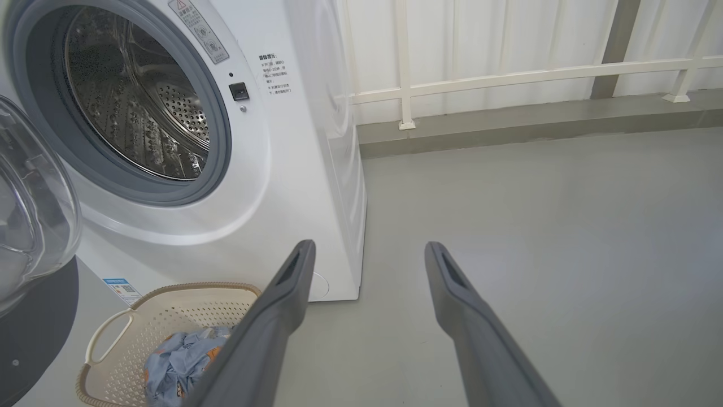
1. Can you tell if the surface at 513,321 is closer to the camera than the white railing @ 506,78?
yes
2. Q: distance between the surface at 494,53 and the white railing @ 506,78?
roughly 10.1 centimeters
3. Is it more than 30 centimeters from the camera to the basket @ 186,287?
yes
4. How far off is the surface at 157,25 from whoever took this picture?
roughly 31.8 centimeters
